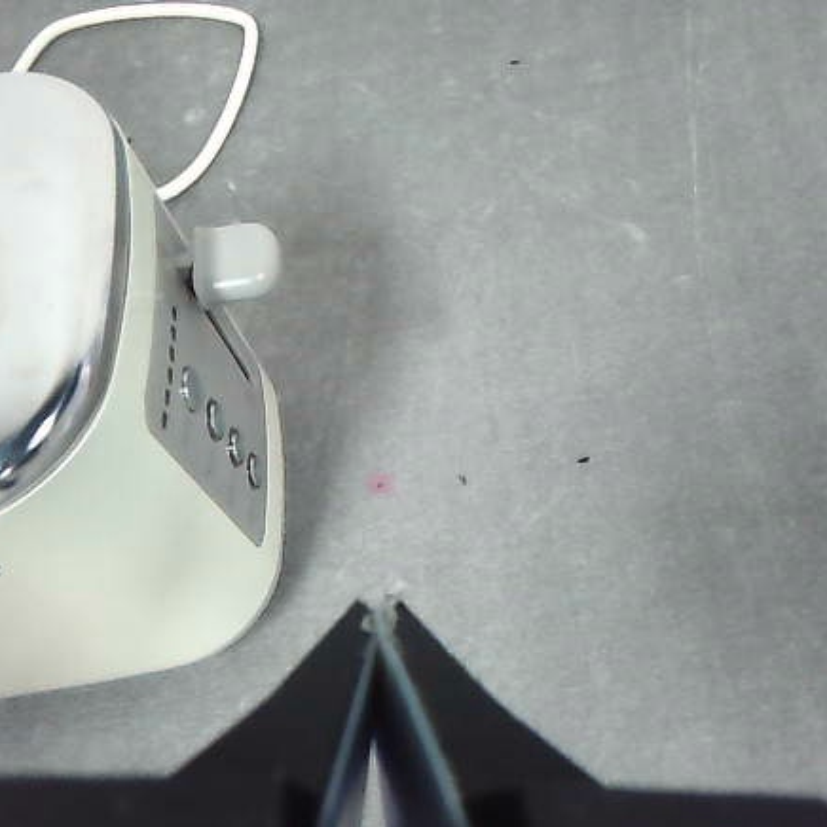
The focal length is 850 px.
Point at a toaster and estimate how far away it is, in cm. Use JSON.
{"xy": [29, 469], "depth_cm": 20.9}
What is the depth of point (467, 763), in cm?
8.4
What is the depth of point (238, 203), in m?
0.471
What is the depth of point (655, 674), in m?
0.329
